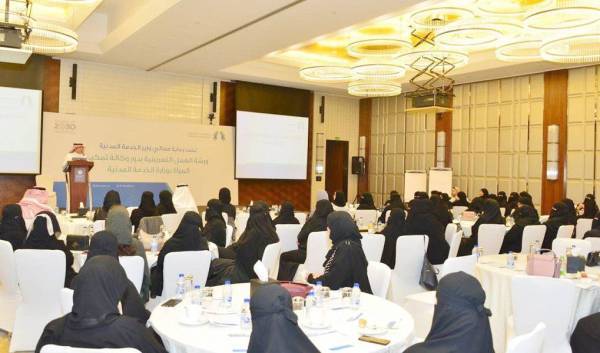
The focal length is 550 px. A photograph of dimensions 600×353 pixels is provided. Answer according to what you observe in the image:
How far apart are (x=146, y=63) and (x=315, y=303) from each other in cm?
1056

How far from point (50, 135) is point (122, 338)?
1067cm

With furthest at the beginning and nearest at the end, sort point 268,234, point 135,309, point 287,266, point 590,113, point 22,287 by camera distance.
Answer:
1. point 590,113
2. point 287,266
3. point 268,234
4. point 22,287
5. point 135,309

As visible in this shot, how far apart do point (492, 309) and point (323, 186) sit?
12.4 metres

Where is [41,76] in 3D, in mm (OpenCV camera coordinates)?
(-5745, -2223, 12242)

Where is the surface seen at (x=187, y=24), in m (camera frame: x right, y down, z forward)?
(-1.89, -2.55, 9.26)

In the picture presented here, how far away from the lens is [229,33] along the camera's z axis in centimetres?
982

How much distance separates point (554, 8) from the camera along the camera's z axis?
756 centimetres

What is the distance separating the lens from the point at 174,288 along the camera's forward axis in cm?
476

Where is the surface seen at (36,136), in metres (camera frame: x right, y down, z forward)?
(-5.64, -0.86, 11.78)

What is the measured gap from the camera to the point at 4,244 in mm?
4938

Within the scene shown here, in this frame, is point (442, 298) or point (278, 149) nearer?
point (442, 298)

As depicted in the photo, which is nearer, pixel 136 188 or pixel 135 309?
pixel 135 309

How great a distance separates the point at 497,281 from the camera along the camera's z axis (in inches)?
201

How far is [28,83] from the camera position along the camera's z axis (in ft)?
39.5

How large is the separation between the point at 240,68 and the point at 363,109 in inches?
218

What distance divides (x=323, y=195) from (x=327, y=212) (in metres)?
4.96

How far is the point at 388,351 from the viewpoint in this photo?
9.62ft

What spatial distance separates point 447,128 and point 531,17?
7548 mm

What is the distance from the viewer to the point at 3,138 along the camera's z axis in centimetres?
1142

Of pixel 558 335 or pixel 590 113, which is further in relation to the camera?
pixel 590 113

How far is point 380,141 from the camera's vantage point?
17719 mm

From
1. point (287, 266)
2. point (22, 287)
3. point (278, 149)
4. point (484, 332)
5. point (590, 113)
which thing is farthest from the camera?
point (278, 149)
